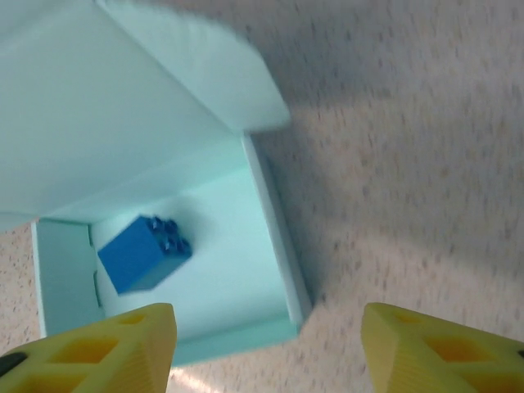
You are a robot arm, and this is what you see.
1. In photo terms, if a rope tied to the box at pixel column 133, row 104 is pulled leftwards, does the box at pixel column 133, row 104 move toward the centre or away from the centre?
Away from the centre.
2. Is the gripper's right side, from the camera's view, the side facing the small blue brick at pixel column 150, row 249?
No.
